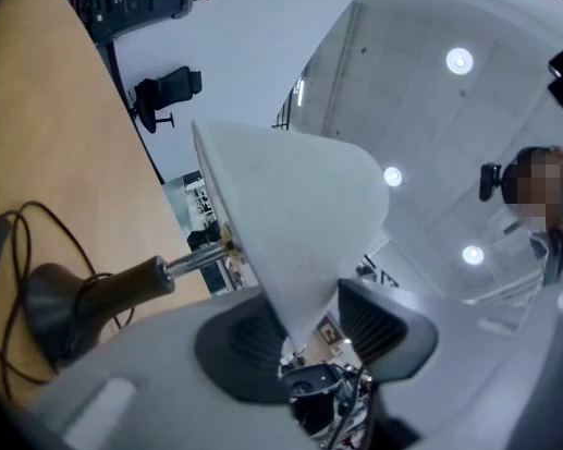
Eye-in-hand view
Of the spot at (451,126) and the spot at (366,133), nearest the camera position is the spot at (451,126).
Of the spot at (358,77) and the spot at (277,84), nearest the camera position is the spot at (277,84).
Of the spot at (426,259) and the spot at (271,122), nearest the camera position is the spot at (271,122).
